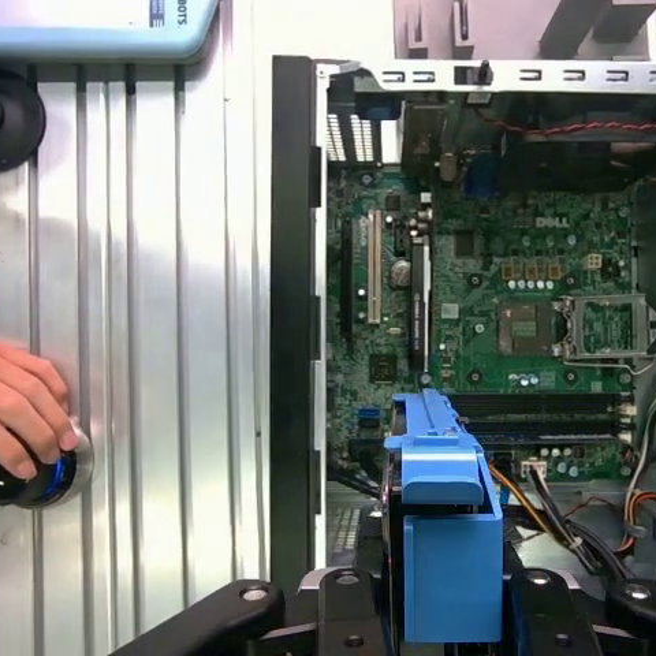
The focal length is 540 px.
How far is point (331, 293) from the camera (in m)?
0.419
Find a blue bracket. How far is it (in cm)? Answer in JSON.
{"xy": [451, 547], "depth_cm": 11.6}
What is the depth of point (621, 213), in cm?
42.5
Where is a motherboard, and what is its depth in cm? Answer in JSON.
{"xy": [500, 304], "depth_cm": 42.0}
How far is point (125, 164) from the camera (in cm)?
43.9
